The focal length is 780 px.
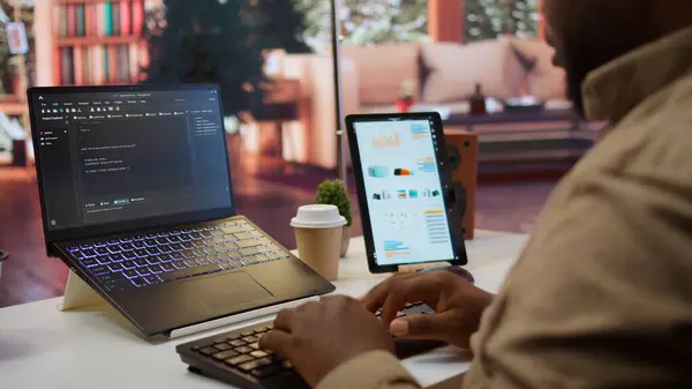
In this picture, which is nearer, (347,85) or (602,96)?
(602,96)

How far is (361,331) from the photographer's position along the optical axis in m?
0.81

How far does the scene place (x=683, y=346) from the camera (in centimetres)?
44

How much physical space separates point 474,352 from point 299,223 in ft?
2.71

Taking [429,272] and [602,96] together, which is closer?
[602,96]

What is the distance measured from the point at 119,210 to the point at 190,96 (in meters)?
0.24

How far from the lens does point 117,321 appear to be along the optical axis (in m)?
1.10

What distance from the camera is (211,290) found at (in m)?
1.12

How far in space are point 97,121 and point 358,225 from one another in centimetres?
50

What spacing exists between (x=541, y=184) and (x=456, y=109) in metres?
0.96

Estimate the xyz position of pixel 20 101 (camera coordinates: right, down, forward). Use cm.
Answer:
(-254, -73, 607)

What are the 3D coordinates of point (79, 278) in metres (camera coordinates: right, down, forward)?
(-0.40, 0.12, 1.15)

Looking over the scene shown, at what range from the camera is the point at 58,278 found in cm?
357

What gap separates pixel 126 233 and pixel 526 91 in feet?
21.1

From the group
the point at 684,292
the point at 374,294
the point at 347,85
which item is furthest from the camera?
the point at 347,85

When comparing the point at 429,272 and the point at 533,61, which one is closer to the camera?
the point at 429,272

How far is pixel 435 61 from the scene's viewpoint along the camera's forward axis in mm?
6820

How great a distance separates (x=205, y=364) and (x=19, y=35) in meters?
6.05

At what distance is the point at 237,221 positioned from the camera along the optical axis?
135 cm

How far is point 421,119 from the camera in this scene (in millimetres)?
1508

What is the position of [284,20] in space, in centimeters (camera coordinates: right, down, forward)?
(-53, -148, 662)

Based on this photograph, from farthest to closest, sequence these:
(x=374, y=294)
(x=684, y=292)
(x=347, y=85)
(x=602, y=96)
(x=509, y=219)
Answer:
(x=347, y=85)
(x=509, y=219)
(x=374, y=294)
(x=602, y=96)
(x=684, y=292)

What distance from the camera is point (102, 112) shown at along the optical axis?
1227mm
